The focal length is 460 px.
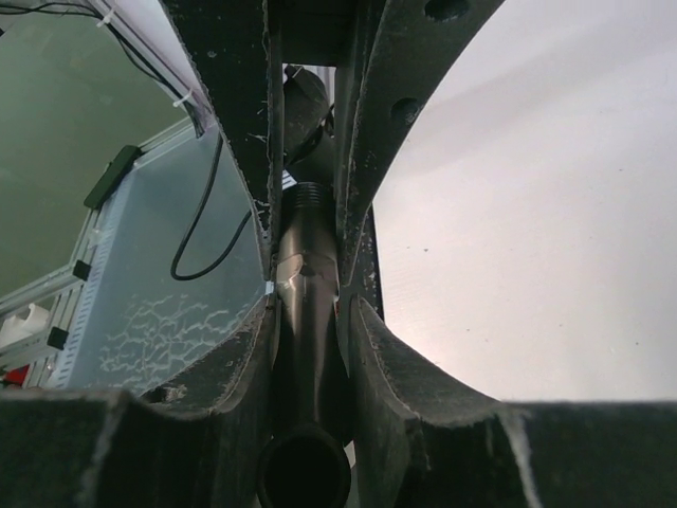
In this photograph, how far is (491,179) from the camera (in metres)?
0.432

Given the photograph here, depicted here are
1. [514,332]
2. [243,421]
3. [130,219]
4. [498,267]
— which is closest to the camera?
[243,421]

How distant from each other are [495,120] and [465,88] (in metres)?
0.070

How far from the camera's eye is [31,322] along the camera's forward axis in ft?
2.364

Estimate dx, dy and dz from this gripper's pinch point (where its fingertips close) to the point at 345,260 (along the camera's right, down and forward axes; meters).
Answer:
(0.010, -0.015, 0.007)

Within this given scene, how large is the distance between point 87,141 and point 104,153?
0.049 m

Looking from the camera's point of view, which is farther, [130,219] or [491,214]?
[130,219]

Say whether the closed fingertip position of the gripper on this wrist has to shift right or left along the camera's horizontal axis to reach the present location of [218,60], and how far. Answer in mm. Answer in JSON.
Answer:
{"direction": "left", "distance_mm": 18}

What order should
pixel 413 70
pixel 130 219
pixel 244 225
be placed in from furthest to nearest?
1. pixel 130 219
2. pixel 244 225
3. pixel 413 70

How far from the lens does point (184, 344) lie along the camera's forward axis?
20.51 inches

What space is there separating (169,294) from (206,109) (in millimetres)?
349

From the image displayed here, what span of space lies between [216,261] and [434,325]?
0.969ft

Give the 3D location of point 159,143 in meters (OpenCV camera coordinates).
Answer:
(-0.345, -0.212, 0.860)

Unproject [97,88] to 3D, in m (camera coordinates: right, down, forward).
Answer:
(-0.532, -0.366, 0.979)

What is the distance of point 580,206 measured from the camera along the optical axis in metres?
0.373

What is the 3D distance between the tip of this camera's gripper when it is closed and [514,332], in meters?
0.246

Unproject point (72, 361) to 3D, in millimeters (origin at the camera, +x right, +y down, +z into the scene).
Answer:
(-375, 151, 622)

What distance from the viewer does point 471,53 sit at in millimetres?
539

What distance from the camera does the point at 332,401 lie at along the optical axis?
11.1cm

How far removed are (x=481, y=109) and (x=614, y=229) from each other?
0.197 m

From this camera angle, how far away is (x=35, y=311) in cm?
72.6

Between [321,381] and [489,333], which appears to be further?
[489,333]

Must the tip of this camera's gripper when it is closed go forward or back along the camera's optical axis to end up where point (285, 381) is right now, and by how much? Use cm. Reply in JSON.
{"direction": "back", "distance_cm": 3.6}

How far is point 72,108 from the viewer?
1018 mm

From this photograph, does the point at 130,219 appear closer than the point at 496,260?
No

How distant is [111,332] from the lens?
1.997 feet

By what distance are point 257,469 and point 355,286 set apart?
1.157ft
